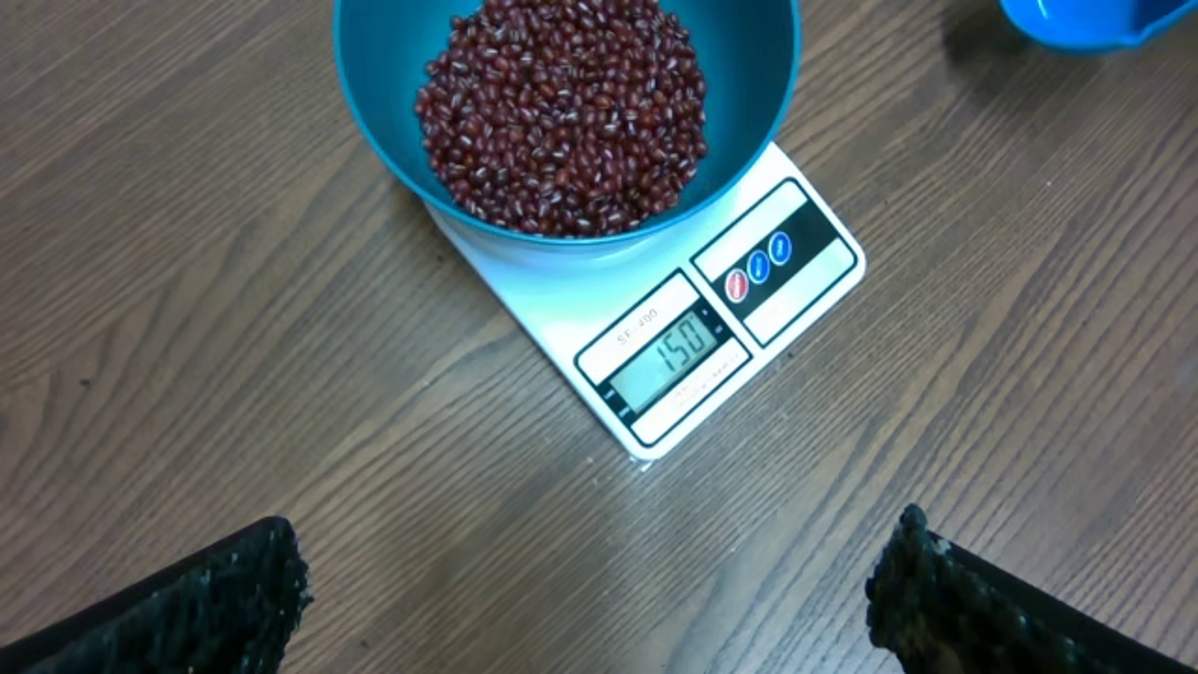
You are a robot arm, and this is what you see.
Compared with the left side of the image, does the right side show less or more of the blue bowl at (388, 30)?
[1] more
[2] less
2
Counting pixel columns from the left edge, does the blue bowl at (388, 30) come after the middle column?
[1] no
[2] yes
1
